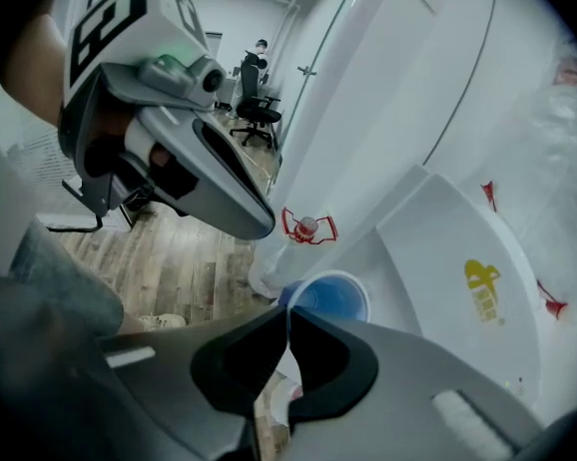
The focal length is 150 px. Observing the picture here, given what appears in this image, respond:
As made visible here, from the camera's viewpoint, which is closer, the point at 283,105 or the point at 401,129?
the point at 401,129

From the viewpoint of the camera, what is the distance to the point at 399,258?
145mm

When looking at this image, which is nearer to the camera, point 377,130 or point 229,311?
point 377,130

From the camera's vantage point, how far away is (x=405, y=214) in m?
0.14

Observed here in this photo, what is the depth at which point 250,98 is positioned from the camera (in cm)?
144.6

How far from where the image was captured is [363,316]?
0.406 ft

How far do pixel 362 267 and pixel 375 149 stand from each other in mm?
473

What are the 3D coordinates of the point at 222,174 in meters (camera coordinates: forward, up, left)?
(0.072, 0.029, 0.034)

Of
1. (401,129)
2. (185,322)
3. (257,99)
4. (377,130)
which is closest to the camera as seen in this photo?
(401,129)

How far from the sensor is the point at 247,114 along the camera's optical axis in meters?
1.64

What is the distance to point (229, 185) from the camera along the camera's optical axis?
74 mm

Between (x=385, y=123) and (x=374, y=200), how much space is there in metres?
0.29

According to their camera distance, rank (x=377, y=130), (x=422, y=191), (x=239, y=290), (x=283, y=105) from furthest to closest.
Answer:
(x=283, y=105) → (x=239, y=290) → (x=377, y=130) → (x=422, y=191)

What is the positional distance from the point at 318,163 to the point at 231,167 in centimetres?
56.1

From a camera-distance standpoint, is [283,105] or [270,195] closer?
[270,195]

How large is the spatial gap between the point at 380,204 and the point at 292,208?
61.1 centimetres

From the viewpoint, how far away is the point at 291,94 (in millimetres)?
1525

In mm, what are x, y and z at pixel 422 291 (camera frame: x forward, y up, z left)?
(113, -60, -134)

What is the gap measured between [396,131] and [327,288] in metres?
0.55

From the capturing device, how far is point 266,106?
180.0 cm

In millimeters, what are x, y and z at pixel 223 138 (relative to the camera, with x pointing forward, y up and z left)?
(98, 69, 49)

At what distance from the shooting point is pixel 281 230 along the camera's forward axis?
538 millimetres

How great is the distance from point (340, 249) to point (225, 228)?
0.687 feet
